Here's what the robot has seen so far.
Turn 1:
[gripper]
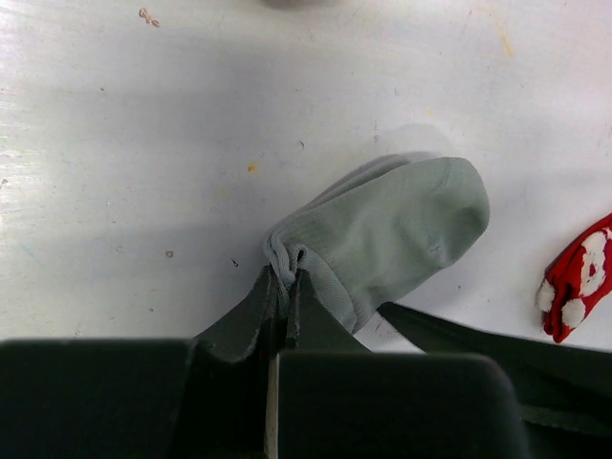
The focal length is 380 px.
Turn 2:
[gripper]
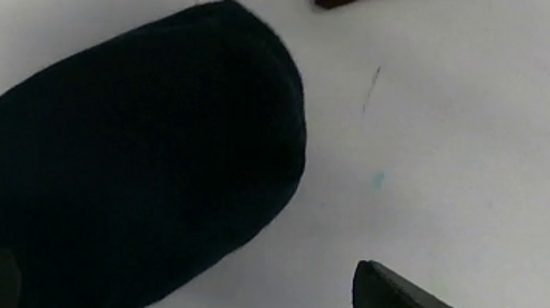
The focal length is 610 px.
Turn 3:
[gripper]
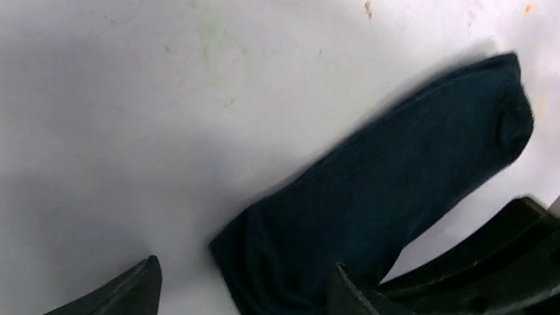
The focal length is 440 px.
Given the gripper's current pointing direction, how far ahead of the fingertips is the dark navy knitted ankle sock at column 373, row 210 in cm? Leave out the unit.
4.1
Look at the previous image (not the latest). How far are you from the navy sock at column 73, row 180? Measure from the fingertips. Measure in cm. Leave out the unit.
5.0
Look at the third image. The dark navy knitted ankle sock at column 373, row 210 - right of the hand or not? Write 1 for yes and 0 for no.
1
